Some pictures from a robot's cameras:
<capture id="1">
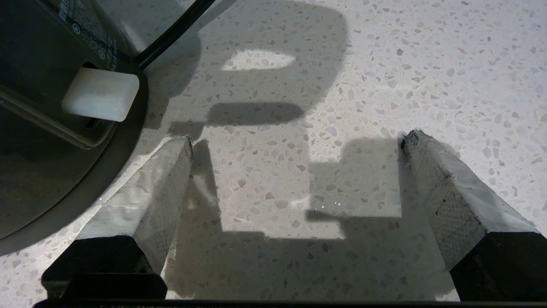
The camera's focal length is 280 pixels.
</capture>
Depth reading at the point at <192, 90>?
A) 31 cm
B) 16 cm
B
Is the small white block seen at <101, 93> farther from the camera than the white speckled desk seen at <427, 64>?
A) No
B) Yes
A
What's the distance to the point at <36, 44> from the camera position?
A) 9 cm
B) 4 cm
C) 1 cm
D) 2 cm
A
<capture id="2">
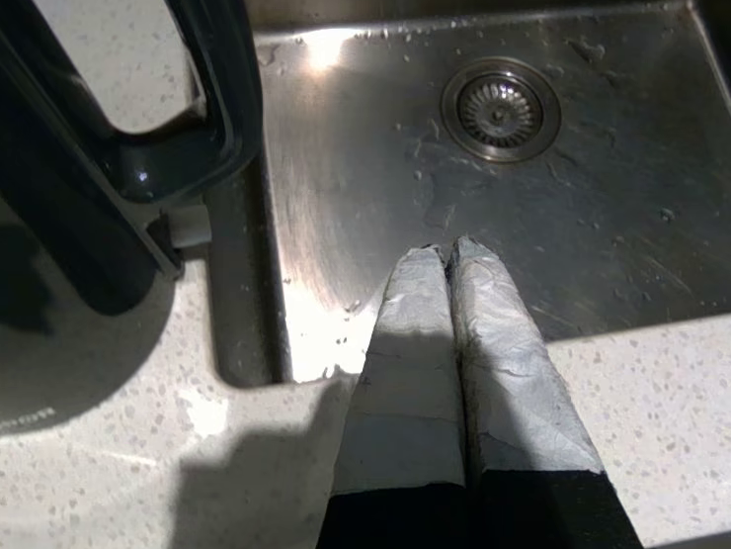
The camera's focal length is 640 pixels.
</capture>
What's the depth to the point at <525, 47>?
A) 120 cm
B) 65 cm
B
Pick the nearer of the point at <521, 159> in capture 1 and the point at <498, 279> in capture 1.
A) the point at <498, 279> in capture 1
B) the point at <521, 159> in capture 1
A
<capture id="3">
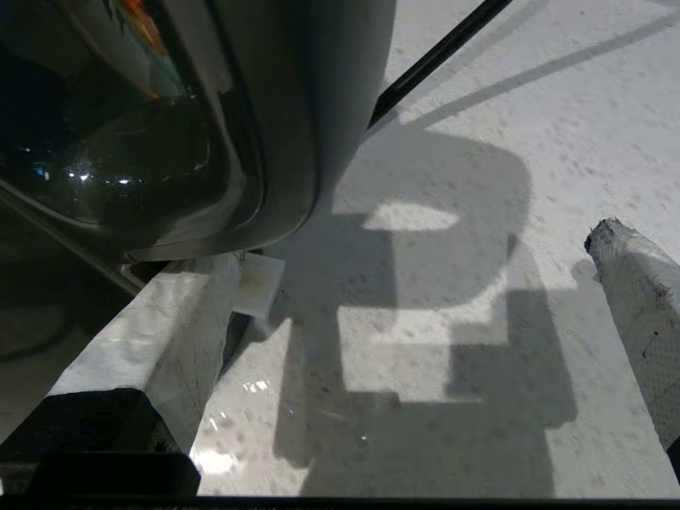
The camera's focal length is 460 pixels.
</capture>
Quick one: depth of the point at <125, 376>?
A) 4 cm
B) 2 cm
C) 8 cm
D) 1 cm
C
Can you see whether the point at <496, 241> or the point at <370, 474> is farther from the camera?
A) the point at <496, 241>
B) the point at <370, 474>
A
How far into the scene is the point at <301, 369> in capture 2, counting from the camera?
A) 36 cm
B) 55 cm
B
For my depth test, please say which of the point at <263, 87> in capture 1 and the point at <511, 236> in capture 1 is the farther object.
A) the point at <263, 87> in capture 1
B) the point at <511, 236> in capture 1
A
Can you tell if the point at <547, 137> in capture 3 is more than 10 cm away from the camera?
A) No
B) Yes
B
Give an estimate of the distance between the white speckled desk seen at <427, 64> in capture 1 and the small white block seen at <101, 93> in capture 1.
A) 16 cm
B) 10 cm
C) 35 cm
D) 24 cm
A
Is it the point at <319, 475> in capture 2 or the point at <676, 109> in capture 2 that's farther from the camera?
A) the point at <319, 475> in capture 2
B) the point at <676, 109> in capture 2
B
